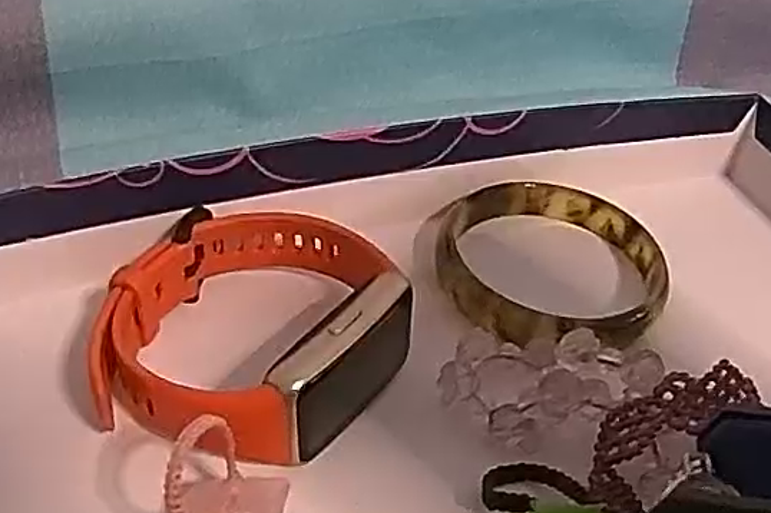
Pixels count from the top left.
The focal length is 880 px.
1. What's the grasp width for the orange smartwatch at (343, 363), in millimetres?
66mm
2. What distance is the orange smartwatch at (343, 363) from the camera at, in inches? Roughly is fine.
7in
